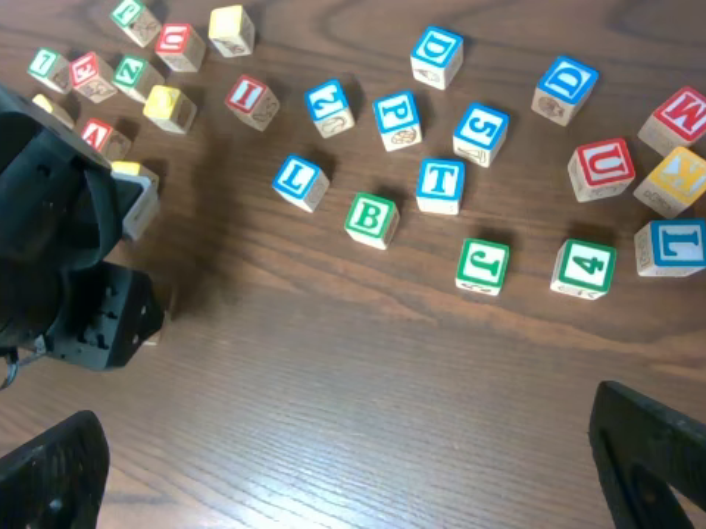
### Suppose the picture is shown in a mirror. Does the green block at (486, 256) then appear on the left?
yes

### To stop the pale block at (237, 49) from being pushed sideways into the green block at (486, 256), which side of the pale block at (237, 49) should a stopper go on, right or left, as the camera sees it?
right

### If the pale block at (237, 49) tows the green cube at (583, 271) behind it, which way is the pair heading in the image, left or right?
left

### Printing this photo line by line beginning at the top, would the pale block at (237, 49) start printing later than the green cube at (583, 271)?
no

### Treating the image as a 2D array with row 0 at the bottom, is the pale block at (237, 49) in a higher-numbered row than the green block at (486, 256)?
yes

